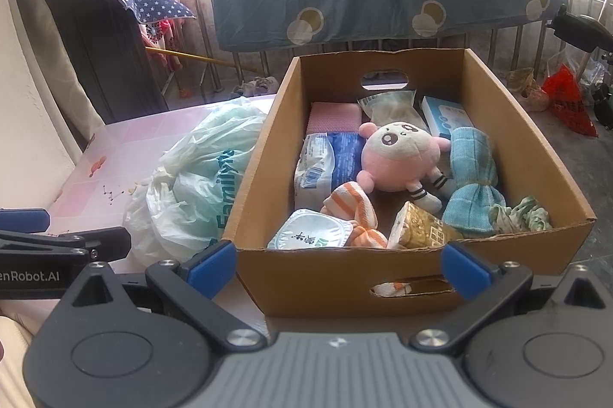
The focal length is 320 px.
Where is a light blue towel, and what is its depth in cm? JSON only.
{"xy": [470, 176], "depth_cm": 35.4}
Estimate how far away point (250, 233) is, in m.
0.259
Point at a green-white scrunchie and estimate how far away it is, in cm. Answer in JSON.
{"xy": [520, 217], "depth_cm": 27.2}
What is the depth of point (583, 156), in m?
1.068
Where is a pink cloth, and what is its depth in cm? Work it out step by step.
Location: (333, 117)
Opposite edges: (308, 118), (362, 118)
Apparent size = 362 - 308 = 54 px
Real size ≈ 8.5 cm
Distance from the camera = focal length · real size / apparent size = 320 · 8.5 / 54 = 50.4 cm
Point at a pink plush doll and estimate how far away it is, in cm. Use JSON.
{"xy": [398, 155], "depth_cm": 36.5}
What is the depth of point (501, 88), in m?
0.365
